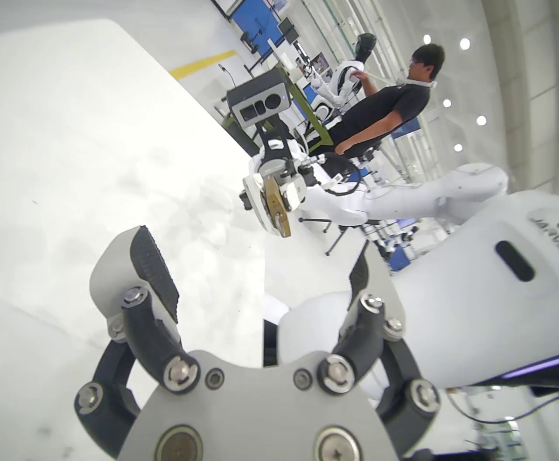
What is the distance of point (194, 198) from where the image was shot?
0.42 m

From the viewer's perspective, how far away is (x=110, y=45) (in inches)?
15.96

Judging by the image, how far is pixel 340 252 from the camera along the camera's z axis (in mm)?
3495

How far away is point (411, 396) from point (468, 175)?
573 mm

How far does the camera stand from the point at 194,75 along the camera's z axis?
217.6 centimetres

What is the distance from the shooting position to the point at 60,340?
18.2 cm

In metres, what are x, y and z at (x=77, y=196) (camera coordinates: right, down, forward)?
(-0.234, -0.046, 0.251)

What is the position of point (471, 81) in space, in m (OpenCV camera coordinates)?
(3.702, -2.706, 3.327)

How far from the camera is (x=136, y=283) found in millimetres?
77

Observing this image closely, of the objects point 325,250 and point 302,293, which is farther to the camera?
point 325,250

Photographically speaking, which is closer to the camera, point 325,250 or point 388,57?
point 325,250

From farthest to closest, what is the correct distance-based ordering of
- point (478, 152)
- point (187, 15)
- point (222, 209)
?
point (478, 152), point (187, 15), point (222, 209)

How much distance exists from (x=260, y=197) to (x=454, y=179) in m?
0.51

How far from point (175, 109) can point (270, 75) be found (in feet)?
1.26

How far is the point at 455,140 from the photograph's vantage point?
171.95 inches

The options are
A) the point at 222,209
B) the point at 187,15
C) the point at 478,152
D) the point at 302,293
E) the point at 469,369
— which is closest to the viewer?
the point at 469,369

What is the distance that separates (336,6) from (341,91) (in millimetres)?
3595

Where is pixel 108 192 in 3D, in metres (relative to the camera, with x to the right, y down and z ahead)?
(-0.218, -0.057, 0.285)

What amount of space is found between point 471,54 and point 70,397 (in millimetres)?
5593

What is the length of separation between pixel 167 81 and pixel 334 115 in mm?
2442

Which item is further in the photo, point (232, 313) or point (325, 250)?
point (325, 250)

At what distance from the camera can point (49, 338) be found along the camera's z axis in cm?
17.6

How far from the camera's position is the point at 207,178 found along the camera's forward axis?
47.9 centimetres
